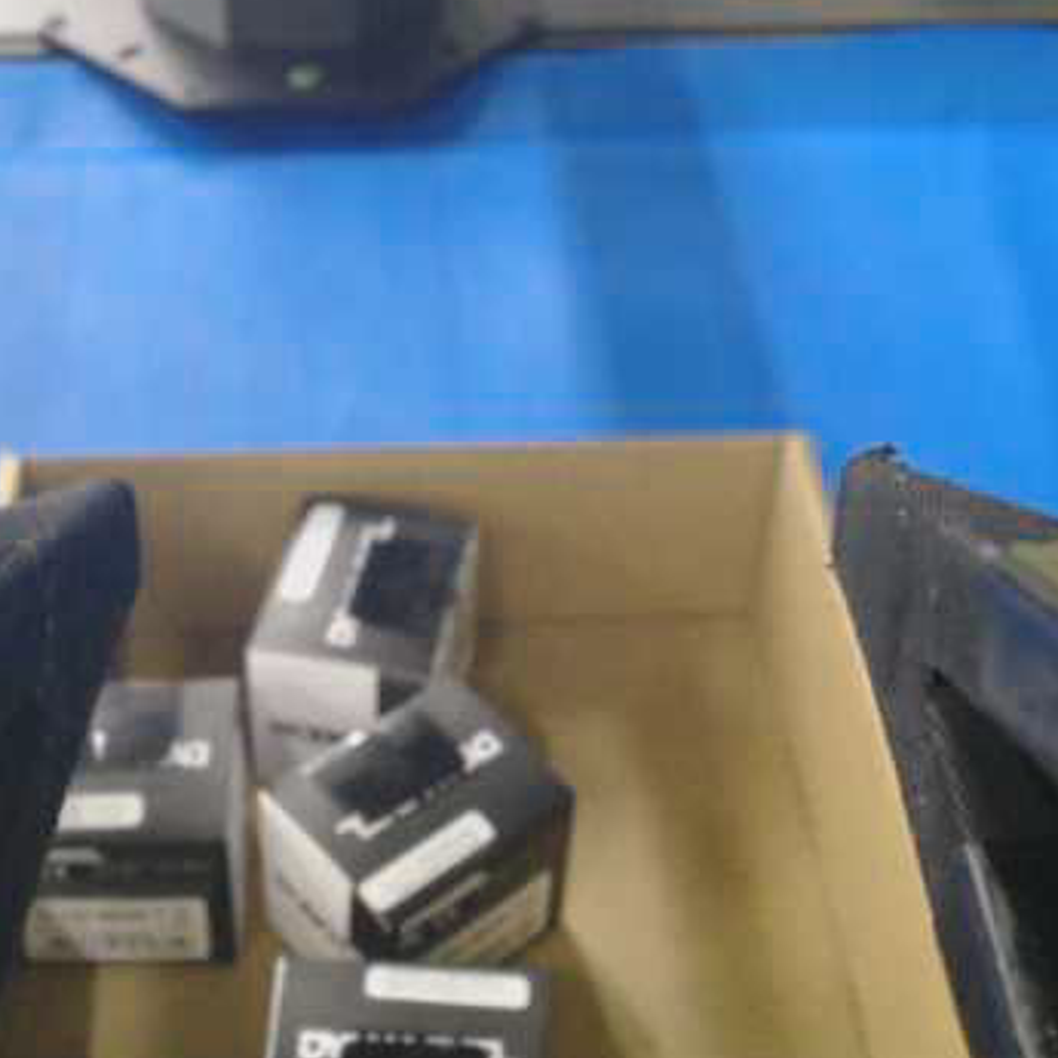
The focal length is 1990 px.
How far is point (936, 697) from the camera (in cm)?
13.6
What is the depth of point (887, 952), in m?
0.457
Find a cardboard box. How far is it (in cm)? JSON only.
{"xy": [357, 1022], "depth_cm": 41.6}
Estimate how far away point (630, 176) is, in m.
0.747
